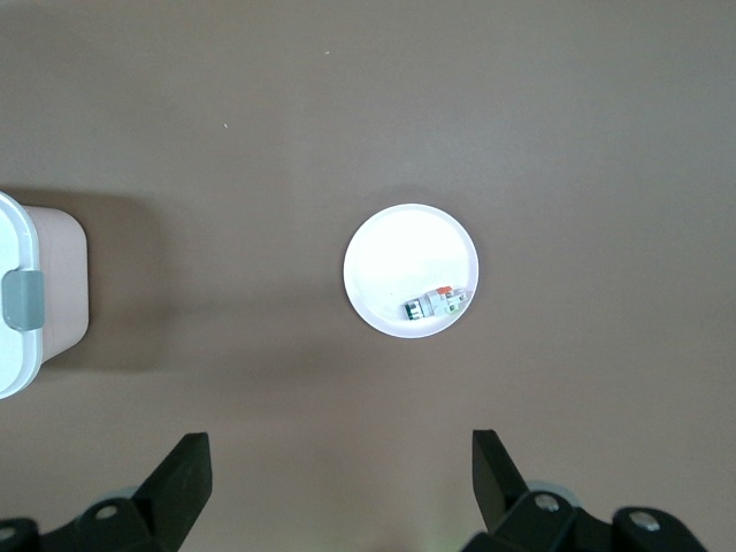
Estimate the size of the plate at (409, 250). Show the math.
True size: about 18.5 cm
Edges: (411, 204), (411, 337)
Size in the image = 337 - 204 = 133 px
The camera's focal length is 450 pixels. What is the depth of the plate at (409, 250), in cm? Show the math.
Depth = focal length * true size / size in the image = 450 * 18.5 / 133 = 62.6 cm
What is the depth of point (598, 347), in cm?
64.3
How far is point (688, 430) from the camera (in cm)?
66.0
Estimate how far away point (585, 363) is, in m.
0.646
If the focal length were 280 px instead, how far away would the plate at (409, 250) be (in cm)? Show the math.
Depth = focal length * true size / size in the image = 280 * 18.5 / 133 = 38.9 cm
